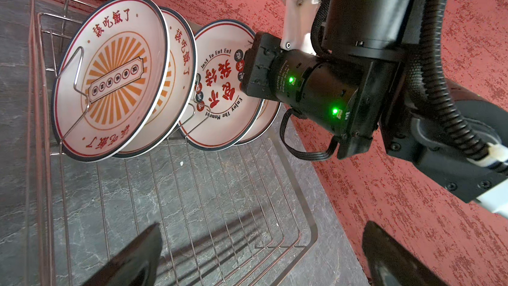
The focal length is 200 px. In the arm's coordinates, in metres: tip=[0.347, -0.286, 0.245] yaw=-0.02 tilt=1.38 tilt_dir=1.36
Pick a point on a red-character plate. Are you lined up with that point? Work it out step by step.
Red-character plate: at (223, 88)
Spot straight below the gripper: below the picture
Offset right in the picture: about 0.015 m
Offset up in the picture: about 0.241 m
Picture right, in the arm's axes = (cos(yaw), sin(yaw)) = (cos(-0.02), sin(-0.02)) = (1.000, -0.020)
Picture up, in the arm's axes = (-sin(yaw), cos(yaw)) = (0.020, 1.000)
Move = offset right * picture right + offset up * picture up = 0.015 * (1.000, -0.020) + 0.241 * (0.020, 1.000) = (0.020, 0.241) m
Target = tip + move = (0.347, -0.286) + (0.020, 0.241) = (0.367, -0.045) m
Distance to move = sqrt(0.020^2 + 0.241^2) = 0.242 m
Lined up (within 0.02 m)? 0.242 >= 0.02, so no
